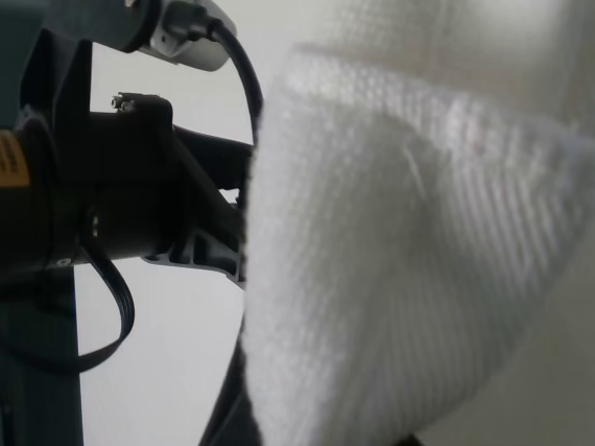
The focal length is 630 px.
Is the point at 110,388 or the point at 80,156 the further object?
the point at 110,388

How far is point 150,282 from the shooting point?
49.8 cm

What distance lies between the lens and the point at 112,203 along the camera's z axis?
0.255 m

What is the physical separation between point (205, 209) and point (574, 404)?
164 millimetres

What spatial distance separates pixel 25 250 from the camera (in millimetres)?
236

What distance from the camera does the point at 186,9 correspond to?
0.692 ft

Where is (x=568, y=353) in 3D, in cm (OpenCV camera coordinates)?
(10.3, 5.0, 24.4)

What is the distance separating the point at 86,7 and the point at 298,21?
0.446ft

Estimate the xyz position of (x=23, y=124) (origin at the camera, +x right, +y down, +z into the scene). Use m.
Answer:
(-0.111, -0.040, 0.260)

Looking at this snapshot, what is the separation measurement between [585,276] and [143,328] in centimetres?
36.7

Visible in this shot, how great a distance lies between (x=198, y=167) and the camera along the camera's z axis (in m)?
0.275

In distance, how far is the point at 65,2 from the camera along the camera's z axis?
251 mm

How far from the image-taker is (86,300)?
60.7 cm

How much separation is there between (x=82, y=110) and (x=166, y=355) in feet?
0.912

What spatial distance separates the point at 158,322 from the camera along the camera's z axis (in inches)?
19.41

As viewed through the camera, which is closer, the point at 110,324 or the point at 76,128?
the point at 76,128

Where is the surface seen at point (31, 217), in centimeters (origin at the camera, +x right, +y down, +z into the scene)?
(-9.8, -0.2, 23.5)

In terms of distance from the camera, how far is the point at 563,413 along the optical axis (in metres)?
0.247

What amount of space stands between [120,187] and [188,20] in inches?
3.11

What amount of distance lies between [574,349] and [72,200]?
19.9 cm
